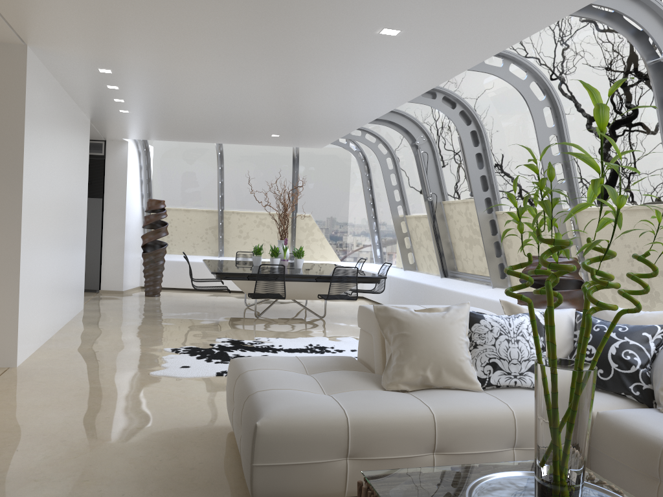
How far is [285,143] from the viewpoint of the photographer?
33.4 feet

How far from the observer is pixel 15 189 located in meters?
5.15

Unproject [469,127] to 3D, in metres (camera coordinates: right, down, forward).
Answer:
(1.78, -1.56, 7.40)

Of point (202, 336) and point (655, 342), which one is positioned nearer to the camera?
point (655, 342)

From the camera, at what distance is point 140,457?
332 centimetres

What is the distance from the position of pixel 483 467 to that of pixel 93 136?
997cm

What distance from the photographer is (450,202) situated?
861 cm

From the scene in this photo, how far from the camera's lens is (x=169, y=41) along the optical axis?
4.85 m

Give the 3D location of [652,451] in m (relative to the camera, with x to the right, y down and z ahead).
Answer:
(1.53, 0.97, 2.73)

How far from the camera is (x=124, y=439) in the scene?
3.60 m

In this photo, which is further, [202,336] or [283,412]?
[202,336]

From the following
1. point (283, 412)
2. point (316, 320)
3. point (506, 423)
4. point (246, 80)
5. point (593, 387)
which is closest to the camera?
point (593, 387)

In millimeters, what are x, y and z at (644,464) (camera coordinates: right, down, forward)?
(1508, 1043, 2765)

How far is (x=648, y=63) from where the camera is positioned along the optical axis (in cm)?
439

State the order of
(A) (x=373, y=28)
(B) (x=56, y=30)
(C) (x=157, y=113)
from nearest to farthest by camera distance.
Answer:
(A) (x=373, y=28) < (B) (x=56, y=30) < (C) (x=157, y=113)

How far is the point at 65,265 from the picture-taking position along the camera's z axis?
728cm

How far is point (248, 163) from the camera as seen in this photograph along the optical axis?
11880 millimetres

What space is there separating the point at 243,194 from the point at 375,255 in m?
3.07

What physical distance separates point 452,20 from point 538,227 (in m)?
2.43

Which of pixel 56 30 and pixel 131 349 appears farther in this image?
pixel 131 349

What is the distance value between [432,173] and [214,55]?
4.55m

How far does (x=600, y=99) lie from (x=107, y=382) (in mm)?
4335

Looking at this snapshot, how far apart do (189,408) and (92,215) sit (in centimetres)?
771
